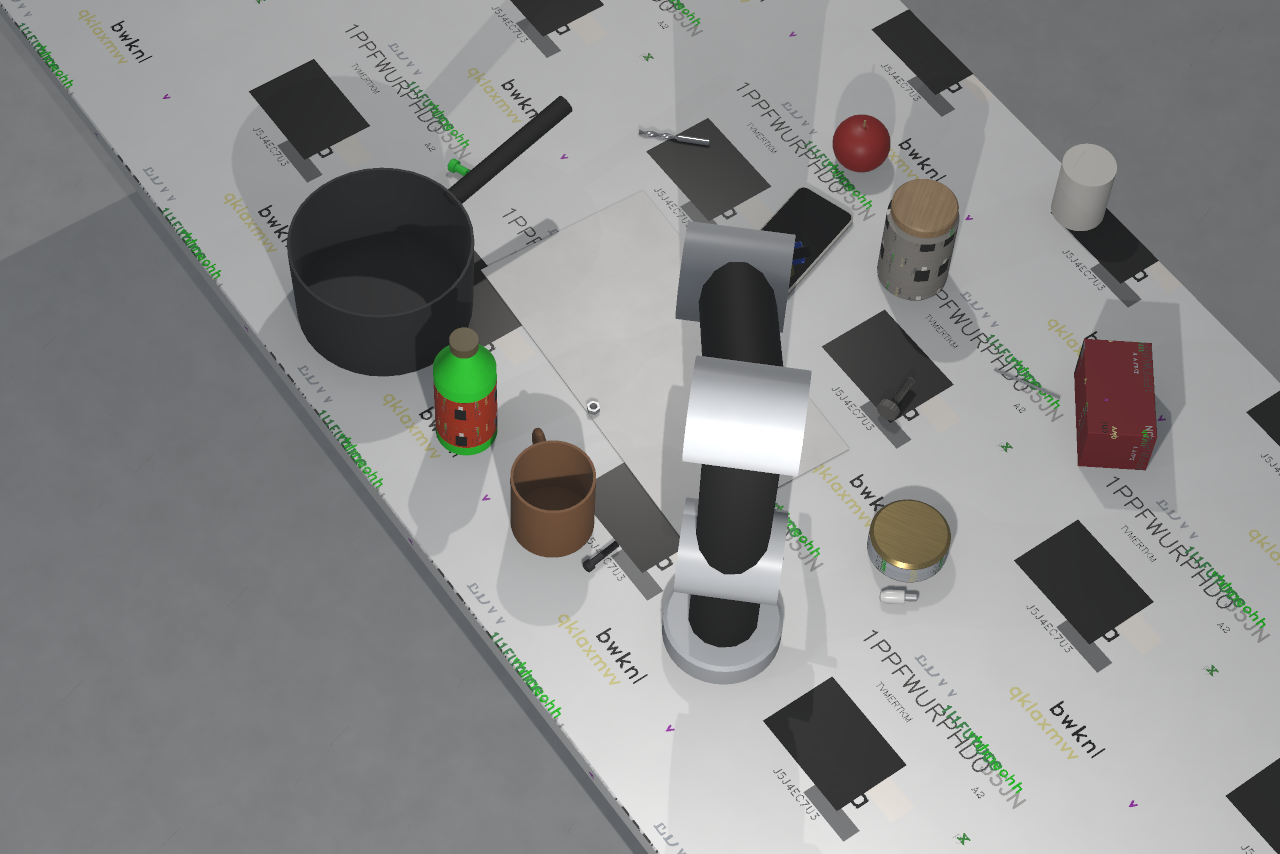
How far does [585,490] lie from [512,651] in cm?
19.5

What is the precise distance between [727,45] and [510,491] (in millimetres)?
711

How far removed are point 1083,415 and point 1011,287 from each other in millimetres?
212

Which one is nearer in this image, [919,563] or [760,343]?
[760,343]

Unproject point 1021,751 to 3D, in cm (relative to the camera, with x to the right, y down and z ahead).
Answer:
(38.4, 32.6, 282.0)

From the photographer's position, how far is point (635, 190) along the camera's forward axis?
3193mm

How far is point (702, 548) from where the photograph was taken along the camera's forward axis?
8.809 ft

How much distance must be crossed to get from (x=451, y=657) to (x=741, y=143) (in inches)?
34.34

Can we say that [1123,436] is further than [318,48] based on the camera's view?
No

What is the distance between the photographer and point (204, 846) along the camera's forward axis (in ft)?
11.65

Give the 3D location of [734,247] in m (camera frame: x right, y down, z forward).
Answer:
(0.087, -0.166, 2.586)

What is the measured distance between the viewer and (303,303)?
3.00 meters

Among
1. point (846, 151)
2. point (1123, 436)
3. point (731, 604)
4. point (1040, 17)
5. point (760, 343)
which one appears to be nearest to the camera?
point (760, 343)

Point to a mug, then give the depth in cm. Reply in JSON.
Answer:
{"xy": [552, 497], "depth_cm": 296.0}

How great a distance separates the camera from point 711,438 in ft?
7.88

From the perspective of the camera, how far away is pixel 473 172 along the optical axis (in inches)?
119.92

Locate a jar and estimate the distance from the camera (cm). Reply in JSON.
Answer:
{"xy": [918, 239], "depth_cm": 302.7}

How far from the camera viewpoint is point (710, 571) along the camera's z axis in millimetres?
2703

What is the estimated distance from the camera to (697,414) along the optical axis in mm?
2397
